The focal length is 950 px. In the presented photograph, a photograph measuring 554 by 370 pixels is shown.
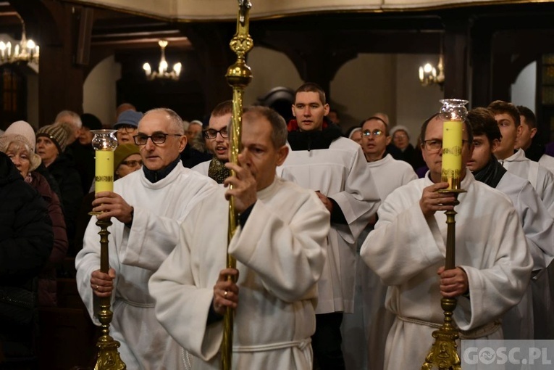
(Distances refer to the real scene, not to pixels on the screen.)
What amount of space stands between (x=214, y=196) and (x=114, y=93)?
1865 cm

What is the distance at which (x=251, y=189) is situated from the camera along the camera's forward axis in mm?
3730

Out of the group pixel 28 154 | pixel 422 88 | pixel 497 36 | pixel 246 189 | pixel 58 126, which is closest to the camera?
pixel 246 189

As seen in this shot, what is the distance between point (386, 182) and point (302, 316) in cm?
476

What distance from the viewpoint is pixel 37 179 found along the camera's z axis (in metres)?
6.88

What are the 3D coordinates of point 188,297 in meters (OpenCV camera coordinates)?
(-0.37, 0.47, 4.00)

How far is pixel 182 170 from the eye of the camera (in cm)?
536

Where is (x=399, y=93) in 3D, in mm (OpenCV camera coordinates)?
(2909, -2160, 22594)

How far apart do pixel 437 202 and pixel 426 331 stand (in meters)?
0.86

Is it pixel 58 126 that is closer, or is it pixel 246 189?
pixel 246 189

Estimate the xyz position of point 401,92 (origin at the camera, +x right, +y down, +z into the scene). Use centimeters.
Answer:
(296, -219, 2259)

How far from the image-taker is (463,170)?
4660 millimetres

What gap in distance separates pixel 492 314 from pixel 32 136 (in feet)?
14.3

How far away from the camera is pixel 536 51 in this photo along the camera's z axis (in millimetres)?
18984

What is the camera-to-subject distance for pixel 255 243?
3.72m

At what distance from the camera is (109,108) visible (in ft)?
73.0

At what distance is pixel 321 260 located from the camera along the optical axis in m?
3.90

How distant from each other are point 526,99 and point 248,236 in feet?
62.3

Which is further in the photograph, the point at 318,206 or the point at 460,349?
the point at 460,349

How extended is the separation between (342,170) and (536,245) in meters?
1.59

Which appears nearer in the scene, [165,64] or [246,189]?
[246,189]

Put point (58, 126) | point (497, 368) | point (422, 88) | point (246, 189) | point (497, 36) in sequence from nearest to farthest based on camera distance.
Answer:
point (246, 189) → point (497, 368) → point (58, 126) → point (497, 36) → point (422, 88)

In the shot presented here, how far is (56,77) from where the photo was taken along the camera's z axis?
12.8 meters
